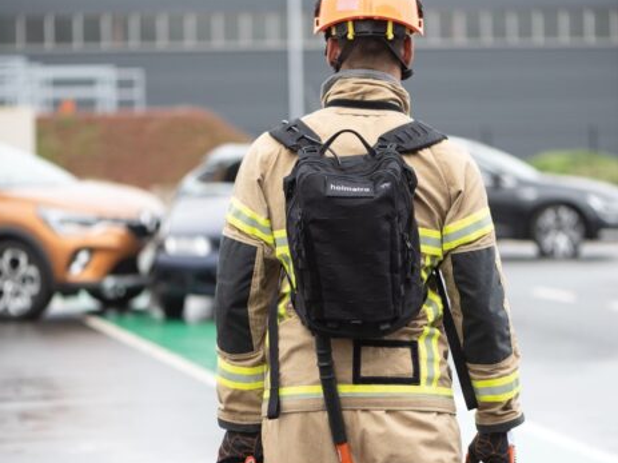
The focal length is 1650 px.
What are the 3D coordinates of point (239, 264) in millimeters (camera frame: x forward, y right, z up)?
(3677, -155, -74)

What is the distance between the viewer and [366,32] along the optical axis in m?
3.68

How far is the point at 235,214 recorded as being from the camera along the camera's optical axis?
12.1ft

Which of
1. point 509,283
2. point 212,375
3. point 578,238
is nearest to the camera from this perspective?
point 212,375

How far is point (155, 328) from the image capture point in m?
13.7

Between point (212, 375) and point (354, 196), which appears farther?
point (212, 375)

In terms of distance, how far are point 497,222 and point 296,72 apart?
3152 cm

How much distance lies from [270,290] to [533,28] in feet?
163

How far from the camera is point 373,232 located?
340 cm

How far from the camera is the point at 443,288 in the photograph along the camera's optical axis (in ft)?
12.1

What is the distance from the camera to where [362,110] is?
3695mm

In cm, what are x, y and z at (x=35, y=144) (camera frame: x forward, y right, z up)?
(3535, -585, 185)

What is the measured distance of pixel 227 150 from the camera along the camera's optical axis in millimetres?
15889

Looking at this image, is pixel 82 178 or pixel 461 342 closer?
pixel 461 342

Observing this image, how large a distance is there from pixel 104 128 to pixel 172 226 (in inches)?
903

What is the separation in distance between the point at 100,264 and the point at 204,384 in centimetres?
370

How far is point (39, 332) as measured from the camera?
1339 cm

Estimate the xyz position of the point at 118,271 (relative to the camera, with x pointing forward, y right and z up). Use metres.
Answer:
(14.01, -1.62, -0.34)

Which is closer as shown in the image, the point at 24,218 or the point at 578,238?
the point at 24,218

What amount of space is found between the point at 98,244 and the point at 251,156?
33.5 ft

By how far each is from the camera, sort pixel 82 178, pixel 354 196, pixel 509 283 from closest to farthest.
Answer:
pixel 354 196, pixel 509 283, pixel 82 178

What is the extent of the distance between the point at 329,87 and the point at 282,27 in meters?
49.0

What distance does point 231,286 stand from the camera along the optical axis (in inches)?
145
